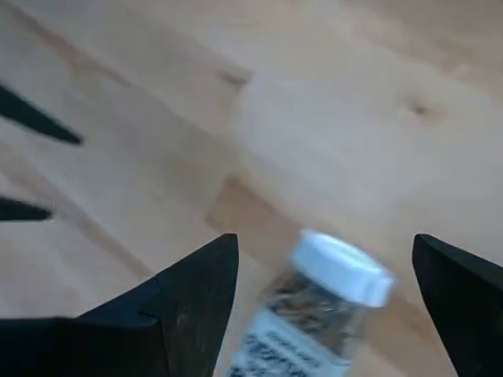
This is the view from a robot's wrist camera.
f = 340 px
Question: In the image, to move the white cap at (336,265) to the white-lidded jar at (304,335), is the direction down or up?
Answer: down

Question: Tell me which way the white cap at (336,265) should move sideways to be centred in the frame.
Answer: left

